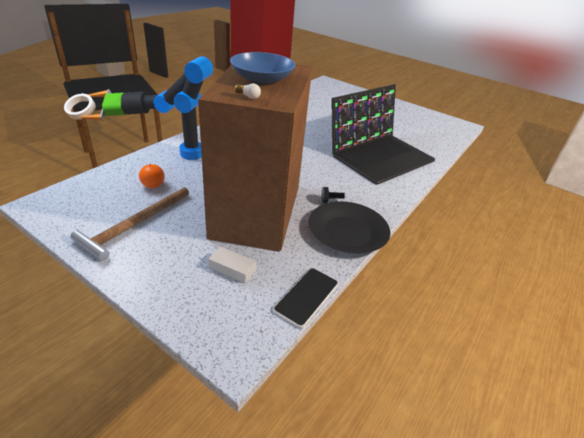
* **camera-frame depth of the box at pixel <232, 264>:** 89.6 centimeters.
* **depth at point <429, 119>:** 173.1 centimeters.
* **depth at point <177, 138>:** 140.0 centimeters.
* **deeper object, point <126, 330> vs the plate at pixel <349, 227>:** Point <126, 330>.
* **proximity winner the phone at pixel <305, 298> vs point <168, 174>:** The phone at pixel <305, 298>.
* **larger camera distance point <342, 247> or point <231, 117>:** Point <342, 247>.
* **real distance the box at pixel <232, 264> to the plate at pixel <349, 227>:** 35.2 centimeters.
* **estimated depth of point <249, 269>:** 89.0 centimeters.
